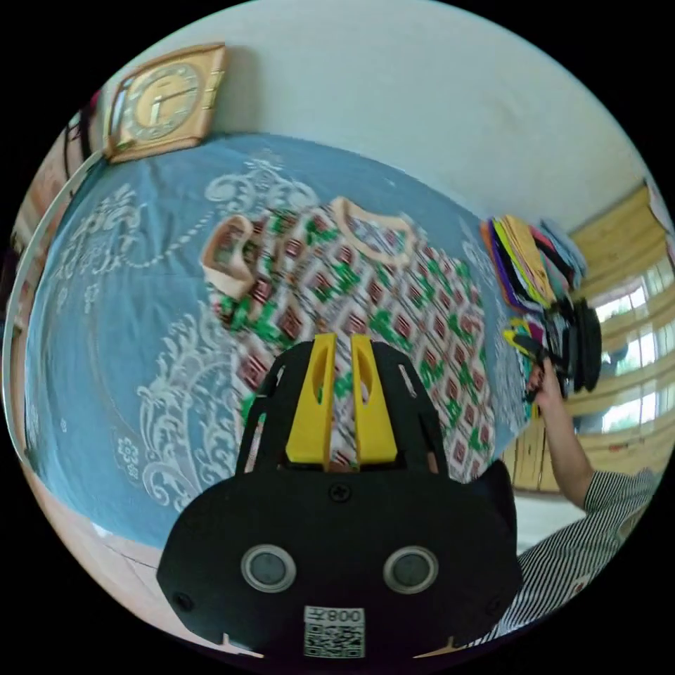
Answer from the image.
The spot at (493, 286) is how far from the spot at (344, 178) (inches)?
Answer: 28.7in
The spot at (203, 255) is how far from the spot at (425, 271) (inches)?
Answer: 21.1in
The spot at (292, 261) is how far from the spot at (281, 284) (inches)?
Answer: 2.3in
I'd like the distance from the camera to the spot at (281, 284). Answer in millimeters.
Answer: 338mm
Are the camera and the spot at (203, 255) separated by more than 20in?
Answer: no
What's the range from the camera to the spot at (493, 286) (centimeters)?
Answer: 68.0cm
